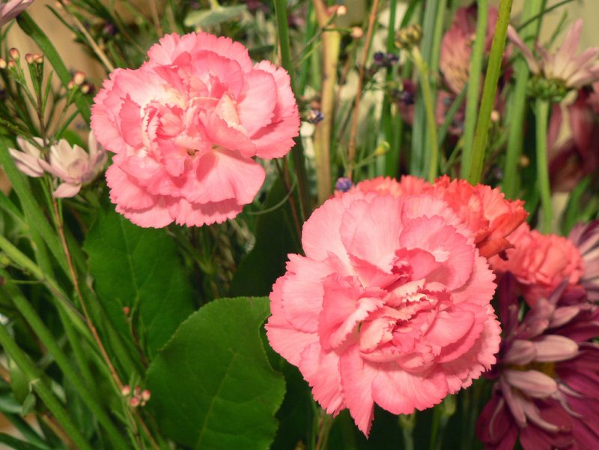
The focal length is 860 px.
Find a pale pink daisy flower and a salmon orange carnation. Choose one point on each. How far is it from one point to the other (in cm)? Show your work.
Pale pink daisy flower: pixel (74, 165), depth ≈ 27.7 cm
Salmon orange carnation: pixel (385, 306), depth ≈ 23.2 cm
Gap in the image plane ≈ 10.4 cm
Depth gap = 27.7 - 23.2 = 4.5 cm
Straight-line distance = √(gap in the image plane² + depth gap²) = √(10.4² + 4.5²) = 11.3 cm
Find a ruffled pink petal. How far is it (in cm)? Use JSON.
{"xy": [281, 119], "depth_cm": 24.4}
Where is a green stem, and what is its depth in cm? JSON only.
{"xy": [543, 164], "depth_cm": 33.6}
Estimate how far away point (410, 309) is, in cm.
23.2
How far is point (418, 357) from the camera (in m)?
0.226
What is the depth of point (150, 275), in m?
0.307
